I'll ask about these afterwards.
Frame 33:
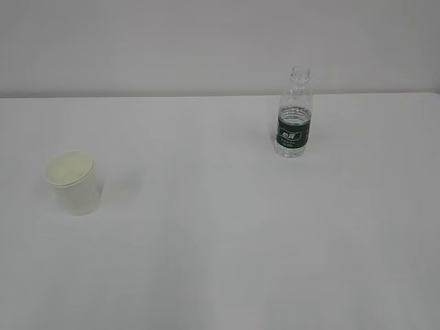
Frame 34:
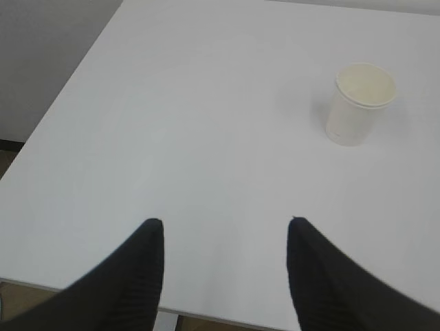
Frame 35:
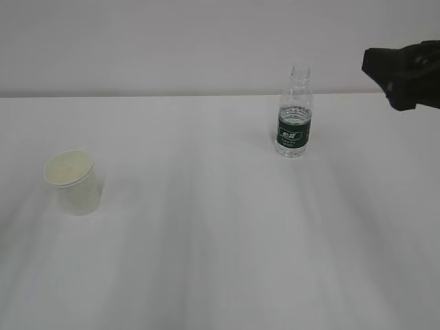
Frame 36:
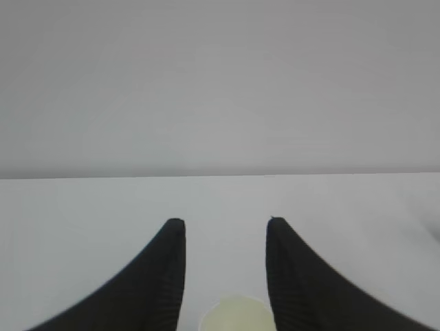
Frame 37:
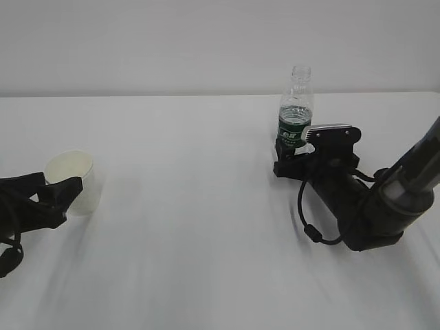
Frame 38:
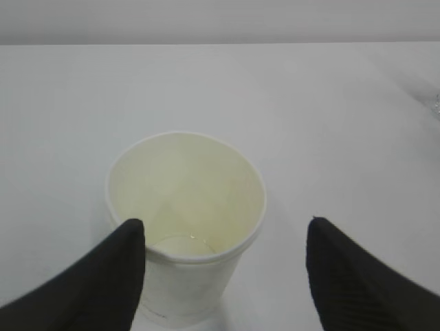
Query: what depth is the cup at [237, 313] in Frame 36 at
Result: The cup at [237, 313] in Frame 36 sits about 28.8 cm away.
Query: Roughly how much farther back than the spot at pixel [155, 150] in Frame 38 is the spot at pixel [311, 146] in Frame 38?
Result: About 14.8 cm further away.
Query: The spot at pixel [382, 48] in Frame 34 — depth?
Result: I'd estimate 58.2 cm.
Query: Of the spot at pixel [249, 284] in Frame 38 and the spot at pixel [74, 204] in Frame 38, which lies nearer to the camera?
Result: That would be the spot at pixel [249, 284] in Frame 38.
